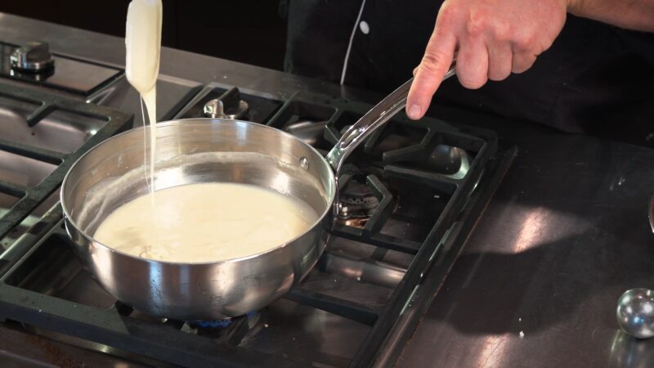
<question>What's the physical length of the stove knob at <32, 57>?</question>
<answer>0.05 m</answer>
